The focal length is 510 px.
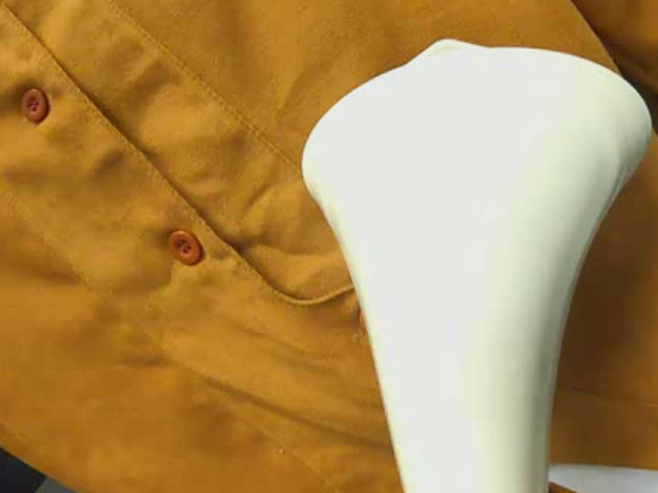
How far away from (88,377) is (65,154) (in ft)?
0.389

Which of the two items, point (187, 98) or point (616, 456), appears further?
point (616, 456)

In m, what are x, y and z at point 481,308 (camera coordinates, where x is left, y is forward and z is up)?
(-0.033, 0.108, -0.016)

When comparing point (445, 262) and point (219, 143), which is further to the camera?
point (219, 143)

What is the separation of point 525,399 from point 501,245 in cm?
4.1

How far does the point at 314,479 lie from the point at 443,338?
16.4cm

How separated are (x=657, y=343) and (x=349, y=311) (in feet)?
0.425

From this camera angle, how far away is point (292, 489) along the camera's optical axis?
23.2 centimetres

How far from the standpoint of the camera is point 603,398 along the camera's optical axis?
0.628 ft

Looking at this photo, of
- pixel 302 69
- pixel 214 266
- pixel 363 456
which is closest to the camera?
pixel 302 69

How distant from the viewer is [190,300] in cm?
20.4

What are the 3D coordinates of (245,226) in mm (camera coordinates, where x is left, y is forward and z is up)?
(31, 189, 8)

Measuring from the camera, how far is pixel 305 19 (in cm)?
16.2

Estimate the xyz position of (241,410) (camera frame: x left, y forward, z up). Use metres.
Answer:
(0.044, 0.223, -0.083)

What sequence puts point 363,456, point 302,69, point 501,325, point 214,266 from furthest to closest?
point 363,456
point 214,266
point 302,69
point 501,325

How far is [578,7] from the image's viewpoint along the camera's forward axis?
0.167 metres

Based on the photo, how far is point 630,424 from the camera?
0.193m

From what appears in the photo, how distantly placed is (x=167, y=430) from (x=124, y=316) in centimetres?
6.9

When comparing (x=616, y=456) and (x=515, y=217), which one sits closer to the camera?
(x=515, y=217)

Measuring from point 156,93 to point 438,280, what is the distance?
0.133 metres

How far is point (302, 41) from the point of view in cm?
16.5

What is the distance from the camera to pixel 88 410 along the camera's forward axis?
233mm

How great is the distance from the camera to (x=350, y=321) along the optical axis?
0.193m
